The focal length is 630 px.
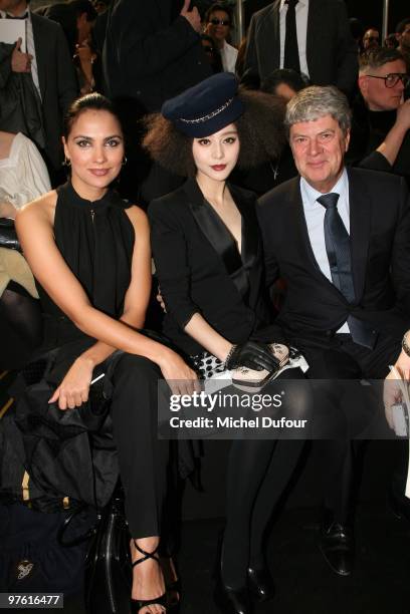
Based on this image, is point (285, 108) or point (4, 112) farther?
point (4, 112)

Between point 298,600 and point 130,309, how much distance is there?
117cm

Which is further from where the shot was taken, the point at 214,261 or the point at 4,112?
the point at 4,112

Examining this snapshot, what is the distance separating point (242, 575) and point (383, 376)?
871 mm

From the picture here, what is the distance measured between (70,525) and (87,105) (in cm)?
154

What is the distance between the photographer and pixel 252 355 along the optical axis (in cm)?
205

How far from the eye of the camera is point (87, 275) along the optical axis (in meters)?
2.34

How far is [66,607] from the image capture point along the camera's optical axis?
2.10 meters

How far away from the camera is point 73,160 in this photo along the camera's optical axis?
2.30 m

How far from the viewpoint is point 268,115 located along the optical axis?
2.51 metres

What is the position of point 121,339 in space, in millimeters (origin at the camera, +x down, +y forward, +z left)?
(110, 2123, 283)

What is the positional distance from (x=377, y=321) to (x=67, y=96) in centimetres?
214

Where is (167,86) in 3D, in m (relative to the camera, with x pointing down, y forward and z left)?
(-1.05, 3.00, 0.18)

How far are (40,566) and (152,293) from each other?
4.35 feet

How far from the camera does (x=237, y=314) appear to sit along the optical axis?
7.72 ft

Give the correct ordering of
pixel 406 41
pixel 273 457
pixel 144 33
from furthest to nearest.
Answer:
1. pixel 406 41
2. pixel 144 33
3. pixel 273 457

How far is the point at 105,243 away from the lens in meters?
2.33

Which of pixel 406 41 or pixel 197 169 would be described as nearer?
pixel 197 169

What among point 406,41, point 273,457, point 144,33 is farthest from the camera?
point 406,41

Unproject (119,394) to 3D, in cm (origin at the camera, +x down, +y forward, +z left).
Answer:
(28, 200, 27)

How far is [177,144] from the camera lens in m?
2.41

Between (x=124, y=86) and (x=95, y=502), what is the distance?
1943 mm

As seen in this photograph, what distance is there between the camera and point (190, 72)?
302cm
